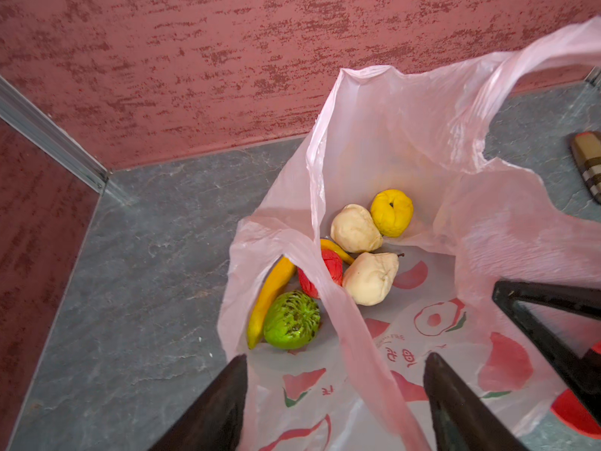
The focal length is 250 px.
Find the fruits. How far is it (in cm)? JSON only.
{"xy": [354, 228], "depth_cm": 39.0}
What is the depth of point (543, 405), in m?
0.16
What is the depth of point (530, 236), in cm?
16.0
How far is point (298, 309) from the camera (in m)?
0.33
